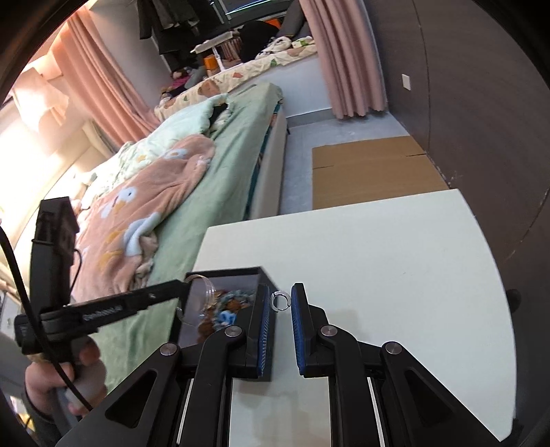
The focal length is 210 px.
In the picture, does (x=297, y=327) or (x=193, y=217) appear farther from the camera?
(x=193, y=217)

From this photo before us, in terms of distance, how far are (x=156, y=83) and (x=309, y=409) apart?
2610 mm

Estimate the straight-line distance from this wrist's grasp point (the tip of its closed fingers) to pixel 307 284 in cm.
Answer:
12.5

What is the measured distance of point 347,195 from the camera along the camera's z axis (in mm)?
918

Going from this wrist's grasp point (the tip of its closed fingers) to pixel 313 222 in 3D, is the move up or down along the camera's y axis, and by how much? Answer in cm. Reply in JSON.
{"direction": "up", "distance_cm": 5.6}

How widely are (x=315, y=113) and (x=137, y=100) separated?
1.59m

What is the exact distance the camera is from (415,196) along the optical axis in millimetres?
262

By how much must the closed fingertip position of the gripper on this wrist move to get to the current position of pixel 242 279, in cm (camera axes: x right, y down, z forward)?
(-4.1, 1.2, 10.5)

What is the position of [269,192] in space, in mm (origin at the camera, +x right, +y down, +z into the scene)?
(-33, -165, 778)

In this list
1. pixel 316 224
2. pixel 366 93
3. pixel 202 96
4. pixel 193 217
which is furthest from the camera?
pixel 202 96

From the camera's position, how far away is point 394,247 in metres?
0.23

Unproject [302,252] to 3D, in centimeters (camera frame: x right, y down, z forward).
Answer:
(3.2, 2.1, 27.8)

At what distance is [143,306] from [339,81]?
60.80 inches

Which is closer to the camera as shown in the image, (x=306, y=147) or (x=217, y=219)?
(x=217, y=219)

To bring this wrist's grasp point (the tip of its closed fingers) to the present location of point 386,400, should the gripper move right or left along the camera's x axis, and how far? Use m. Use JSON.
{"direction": "right", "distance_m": 0.034}

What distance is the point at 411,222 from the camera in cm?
24.2

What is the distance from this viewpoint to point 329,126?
4.594ft

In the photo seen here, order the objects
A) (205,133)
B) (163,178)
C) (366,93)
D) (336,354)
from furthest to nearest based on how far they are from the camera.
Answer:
(366,93) → (205,133) → (163,178) → (336,354)

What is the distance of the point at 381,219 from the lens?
10.38 inches

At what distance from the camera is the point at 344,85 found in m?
1.11

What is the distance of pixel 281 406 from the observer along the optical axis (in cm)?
16.5

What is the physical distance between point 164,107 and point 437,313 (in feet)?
7.01

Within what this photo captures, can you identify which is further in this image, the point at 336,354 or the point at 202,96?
the point at 202,96

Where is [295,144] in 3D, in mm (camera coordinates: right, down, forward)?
(119, -634, 1372)

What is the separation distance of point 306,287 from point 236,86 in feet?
5.41

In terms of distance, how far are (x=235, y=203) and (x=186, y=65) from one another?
2187 millimetres

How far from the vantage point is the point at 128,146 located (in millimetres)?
1063
